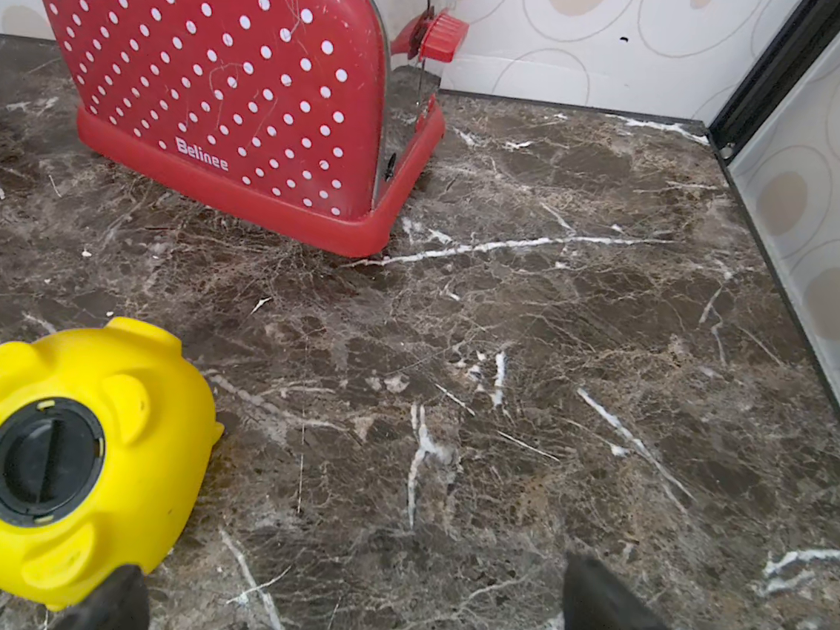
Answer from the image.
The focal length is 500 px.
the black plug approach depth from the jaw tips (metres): 0.09
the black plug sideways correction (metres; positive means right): -0.13
